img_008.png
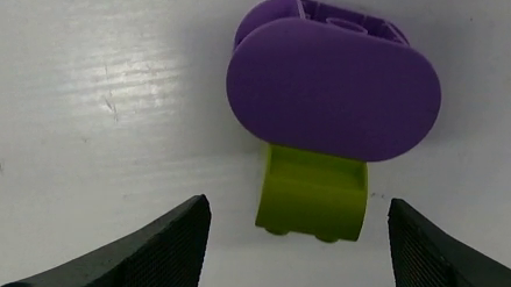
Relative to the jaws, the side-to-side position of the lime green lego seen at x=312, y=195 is 0.005 m right.
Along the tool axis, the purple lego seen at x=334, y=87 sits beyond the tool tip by 0.014 m.
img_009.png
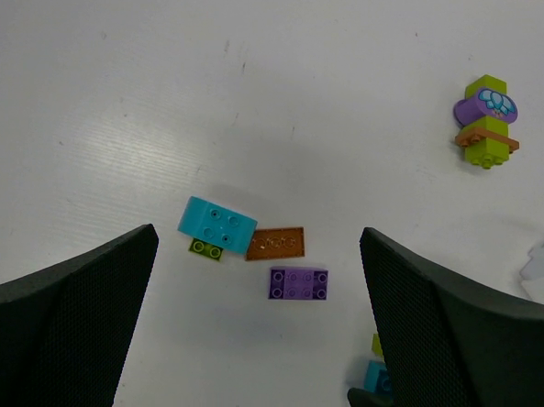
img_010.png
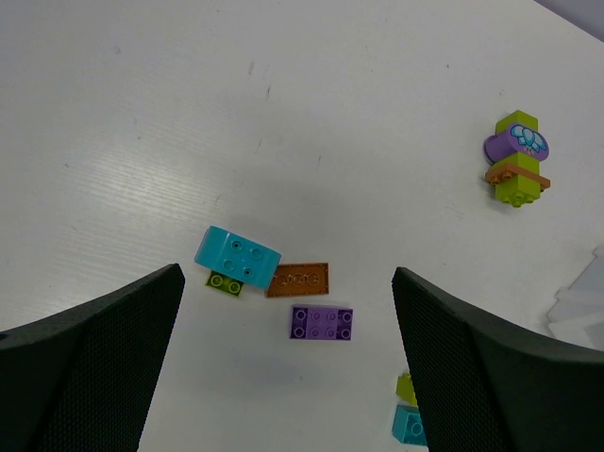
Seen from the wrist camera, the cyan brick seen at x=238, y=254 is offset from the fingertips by 0.043 m left.
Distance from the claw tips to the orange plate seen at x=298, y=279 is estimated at 0.219 m.
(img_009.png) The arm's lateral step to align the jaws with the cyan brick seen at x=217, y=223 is 0.039 m left.
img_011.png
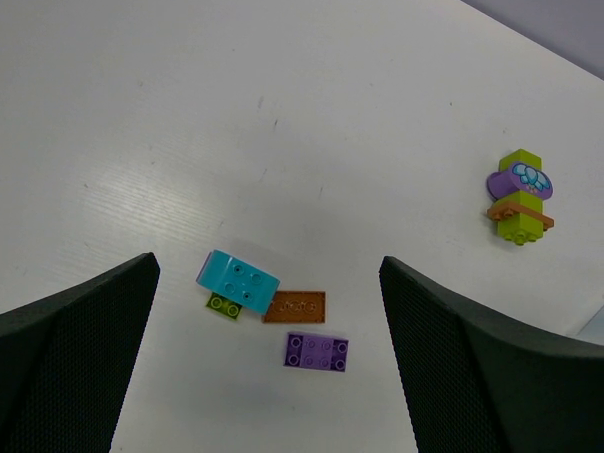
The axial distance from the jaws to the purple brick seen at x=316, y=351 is 0.059 m.
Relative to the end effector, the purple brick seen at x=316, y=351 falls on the right.
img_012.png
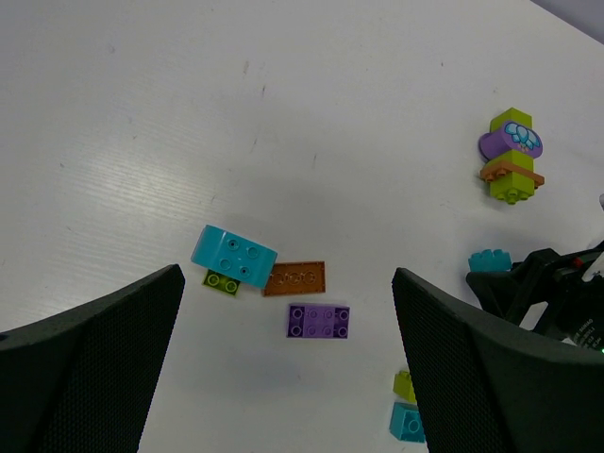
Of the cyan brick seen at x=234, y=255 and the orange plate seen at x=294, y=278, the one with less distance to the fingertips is the cyan brick.
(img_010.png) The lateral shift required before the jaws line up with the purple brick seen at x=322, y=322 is 0.026 m right.
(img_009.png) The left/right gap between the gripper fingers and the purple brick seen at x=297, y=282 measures 0.032 m right.
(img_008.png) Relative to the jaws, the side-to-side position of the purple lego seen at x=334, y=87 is 0.011 m right.
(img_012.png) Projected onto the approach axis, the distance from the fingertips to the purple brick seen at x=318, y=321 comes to 0.078 m.
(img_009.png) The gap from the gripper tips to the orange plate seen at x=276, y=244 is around 0.233 m.
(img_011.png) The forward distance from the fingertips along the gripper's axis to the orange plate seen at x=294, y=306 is 0.098 m.
